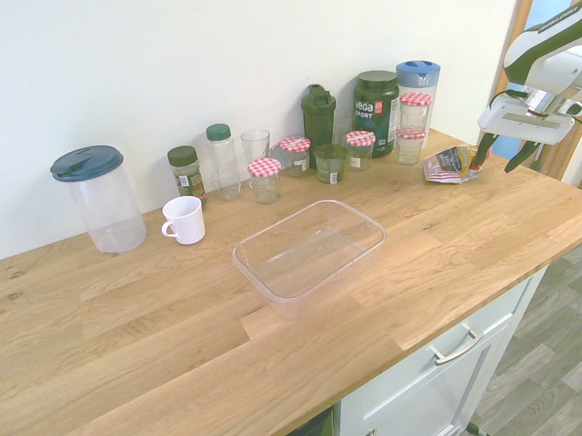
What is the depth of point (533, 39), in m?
0.60
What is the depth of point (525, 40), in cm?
61.6
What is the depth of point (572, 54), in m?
0.60
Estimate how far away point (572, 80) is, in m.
0.61
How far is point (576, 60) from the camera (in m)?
0.60
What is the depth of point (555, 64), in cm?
60.5
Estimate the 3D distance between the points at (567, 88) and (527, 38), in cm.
11.5
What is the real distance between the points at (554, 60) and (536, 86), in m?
0.05
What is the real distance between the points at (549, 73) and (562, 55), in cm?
2.9
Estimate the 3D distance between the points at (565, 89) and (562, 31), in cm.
14.2
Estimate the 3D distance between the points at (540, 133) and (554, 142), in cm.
4.6
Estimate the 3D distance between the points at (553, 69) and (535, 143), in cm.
25.2
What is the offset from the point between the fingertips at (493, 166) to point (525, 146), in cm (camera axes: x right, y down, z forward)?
5.2, -4.2, -4.1
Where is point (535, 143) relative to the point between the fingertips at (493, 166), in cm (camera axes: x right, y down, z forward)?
6.2, -4.6, -6.1
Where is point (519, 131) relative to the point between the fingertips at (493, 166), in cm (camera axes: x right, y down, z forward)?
0.8, -6.6, -8.9
